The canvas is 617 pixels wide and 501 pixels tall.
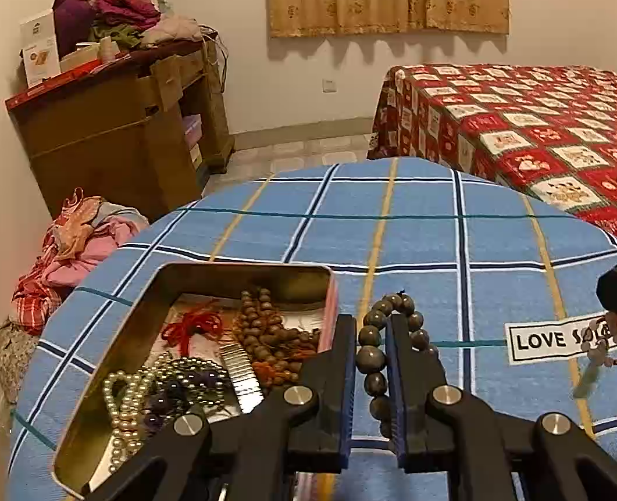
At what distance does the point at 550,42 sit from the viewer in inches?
66.88

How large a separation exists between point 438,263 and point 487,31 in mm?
2177

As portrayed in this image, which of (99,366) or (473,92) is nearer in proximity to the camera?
(99,366)

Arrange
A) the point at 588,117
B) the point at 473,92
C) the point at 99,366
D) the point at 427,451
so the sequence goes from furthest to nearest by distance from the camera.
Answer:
the point at 473,92, the point at 588,117, the point at 99,366, the point at 427,451

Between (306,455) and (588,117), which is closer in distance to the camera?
(306,455)

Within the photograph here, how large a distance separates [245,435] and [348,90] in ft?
7.401

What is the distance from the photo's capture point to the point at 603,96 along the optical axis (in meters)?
0.763

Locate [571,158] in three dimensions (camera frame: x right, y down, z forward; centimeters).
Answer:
(40.2, -14.2, 43.0)

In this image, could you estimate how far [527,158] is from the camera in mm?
464

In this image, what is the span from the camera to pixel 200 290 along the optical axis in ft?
0.965

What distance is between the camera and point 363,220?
14.12 inches

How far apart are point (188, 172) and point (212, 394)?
1.308 meters

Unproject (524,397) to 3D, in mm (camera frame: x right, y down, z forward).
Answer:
(133, 96, 183)

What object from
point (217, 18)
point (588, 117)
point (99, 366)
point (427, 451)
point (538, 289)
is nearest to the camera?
point (427, 451)

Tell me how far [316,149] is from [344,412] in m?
2.132

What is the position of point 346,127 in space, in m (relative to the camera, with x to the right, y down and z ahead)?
(0.228, -0.787, 2.193)

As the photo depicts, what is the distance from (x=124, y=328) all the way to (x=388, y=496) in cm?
20.0

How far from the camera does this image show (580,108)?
0.670m

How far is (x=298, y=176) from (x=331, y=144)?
1784mm

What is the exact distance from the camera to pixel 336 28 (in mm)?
1754

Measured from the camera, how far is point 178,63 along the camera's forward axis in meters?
1.160

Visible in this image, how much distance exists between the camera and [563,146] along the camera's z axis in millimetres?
465

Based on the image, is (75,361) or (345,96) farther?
(345,96)
